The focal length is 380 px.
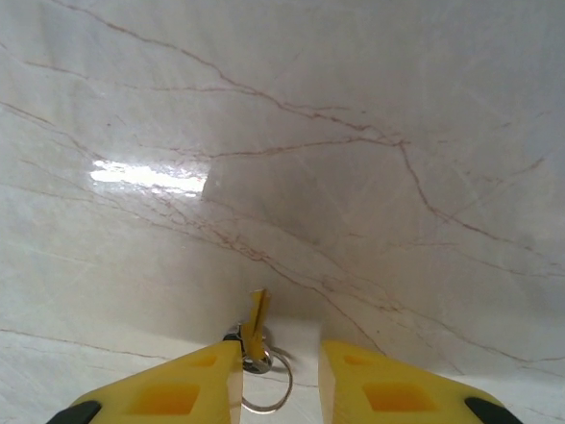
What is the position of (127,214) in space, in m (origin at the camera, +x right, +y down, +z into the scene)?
(-0.034, 0.001, 0.082)

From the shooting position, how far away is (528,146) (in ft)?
0.21

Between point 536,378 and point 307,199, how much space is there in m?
0.07

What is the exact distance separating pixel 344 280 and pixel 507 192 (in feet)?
0.12

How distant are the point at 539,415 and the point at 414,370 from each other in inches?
2.01

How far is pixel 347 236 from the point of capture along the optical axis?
3.09 inches

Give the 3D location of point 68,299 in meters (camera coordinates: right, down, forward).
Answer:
(-0.056, 0.023, 0.097)

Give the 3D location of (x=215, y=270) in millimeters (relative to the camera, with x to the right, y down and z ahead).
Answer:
(-15, 14, 87)

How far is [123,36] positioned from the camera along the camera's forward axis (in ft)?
0.21

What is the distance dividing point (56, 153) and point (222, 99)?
3.8 cm

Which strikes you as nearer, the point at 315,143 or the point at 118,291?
the point at 315,143

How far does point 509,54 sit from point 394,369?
0.06m

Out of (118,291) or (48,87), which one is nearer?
(48,87)

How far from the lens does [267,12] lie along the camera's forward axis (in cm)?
6.0

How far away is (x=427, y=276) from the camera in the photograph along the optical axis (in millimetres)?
81

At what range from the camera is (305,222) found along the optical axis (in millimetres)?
78

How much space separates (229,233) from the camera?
0.08 metres

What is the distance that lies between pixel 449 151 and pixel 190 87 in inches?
1.87

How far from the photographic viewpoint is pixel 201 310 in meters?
0.09

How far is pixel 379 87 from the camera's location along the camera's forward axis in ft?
0.21
